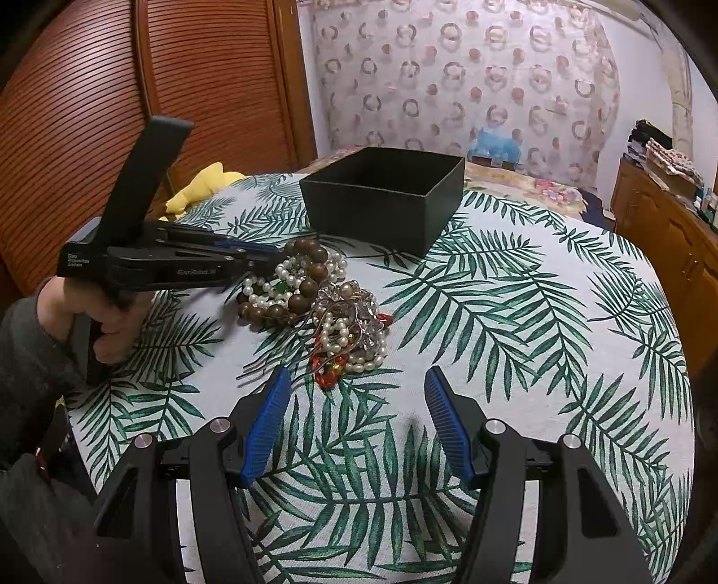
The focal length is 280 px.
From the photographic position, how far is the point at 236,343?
0.612 feet

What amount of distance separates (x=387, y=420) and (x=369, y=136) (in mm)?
2334

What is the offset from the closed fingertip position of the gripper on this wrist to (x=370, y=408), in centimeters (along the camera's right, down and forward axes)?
(0.6, 2.1, 1.4)

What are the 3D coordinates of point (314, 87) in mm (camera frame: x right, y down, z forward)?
(-369, -1847, 1818)

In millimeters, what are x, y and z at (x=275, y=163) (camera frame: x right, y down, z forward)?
(-412, -702, 1220)

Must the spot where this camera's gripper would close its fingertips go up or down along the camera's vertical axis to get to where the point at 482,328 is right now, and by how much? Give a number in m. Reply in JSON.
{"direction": "up", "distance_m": 0.020}

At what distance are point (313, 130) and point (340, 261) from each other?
2.439 metres

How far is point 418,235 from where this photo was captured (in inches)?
8.51

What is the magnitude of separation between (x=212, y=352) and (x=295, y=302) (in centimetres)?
7.5

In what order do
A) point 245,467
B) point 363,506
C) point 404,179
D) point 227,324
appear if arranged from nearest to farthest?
point 245,467, point 363,506, point 227,324, point 404,179

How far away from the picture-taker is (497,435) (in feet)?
0.226

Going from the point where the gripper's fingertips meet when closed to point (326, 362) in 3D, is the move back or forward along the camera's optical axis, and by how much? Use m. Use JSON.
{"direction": "forward", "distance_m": 0.029}

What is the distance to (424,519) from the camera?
0.097 metres

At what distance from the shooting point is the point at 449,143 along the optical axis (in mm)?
1743

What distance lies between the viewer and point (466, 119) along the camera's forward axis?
5.111 feet

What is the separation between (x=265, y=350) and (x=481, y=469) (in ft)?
0.505

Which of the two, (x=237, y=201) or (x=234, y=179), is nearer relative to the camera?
(x=237, y=201)

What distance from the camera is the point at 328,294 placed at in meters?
0.187

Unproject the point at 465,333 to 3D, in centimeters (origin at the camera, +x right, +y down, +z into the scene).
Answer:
(7.0, 2.0, 17.0)

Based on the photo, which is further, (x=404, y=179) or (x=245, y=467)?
(x=404, y=179)

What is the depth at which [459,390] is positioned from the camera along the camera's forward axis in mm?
143

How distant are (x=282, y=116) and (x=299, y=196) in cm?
116.2

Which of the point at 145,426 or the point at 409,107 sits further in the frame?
the point at 409,107

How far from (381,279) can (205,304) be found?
156 mm

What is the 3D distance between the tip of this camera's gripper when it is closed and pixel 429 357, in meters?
0.054

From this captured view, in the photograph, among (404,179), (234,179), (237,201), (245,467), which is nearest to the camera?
(245,467)

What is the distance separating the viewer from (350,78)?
1.658 metres
